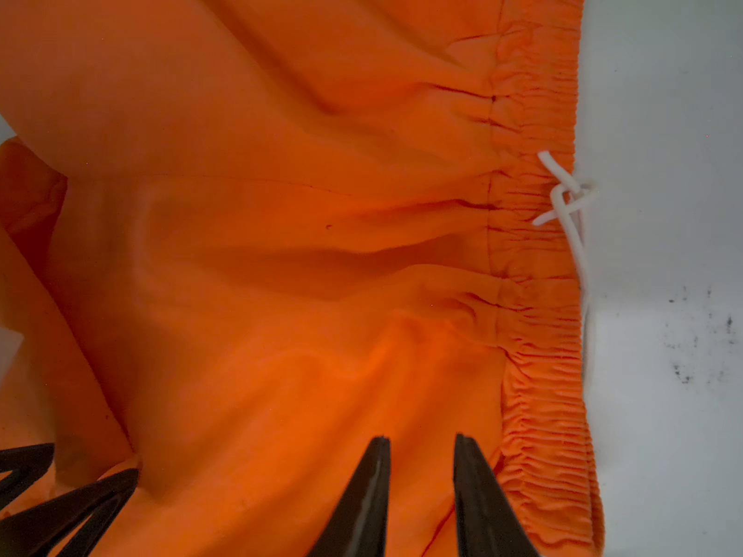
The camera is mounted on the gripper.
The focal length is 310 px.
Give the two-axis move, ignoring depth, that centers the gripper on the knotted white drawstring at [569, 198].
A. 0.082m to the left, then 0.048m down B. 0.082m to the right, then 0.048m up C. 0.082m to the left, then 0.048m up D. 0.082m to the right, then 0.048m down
B
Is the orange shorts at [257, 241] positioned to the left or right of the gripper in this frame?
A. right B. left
B
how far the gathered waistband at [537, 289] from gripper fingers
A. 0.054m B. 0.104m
B
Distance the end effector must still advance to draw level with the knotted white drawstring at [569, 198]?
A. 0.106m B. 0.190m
A
